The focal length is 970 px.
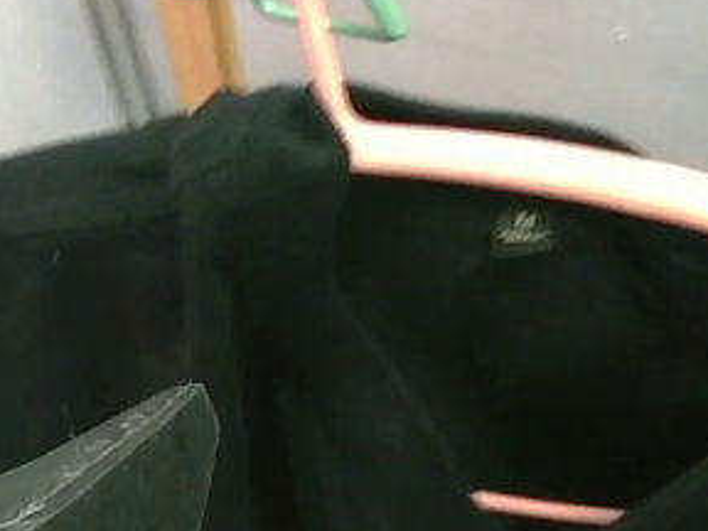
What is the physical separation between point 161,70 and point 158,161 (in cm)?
71.9

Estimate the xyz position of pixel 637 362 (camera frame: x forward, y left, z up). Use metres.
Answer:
(0.209, -0.064, -0.022)

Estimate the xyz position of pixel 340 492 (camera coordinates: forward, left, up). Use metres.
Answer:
(0.236, 0.003, -0.055)

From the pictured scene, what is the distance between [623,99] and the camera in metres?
0.629

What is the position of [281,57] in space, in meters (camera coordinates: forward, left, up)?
(0.791, 0.055, 0.165)

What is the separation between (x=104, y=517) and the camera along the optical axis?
0.364ft

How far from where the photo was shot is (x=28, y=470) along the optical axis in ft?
0.370

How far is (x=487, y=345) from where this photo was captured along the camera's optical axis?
0.220 m

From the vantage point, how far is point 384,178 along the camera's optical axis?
19.2 centimetres

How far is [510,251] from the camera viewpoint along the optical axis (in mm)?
202

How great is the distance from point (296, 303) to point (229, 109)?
0.041 metres

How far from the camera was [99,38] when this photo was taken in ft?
2.821

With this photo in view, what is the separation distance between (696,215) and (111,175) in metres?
0.114

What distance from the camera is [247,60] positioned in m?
0.816

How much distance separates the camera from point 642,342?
0.206 metres
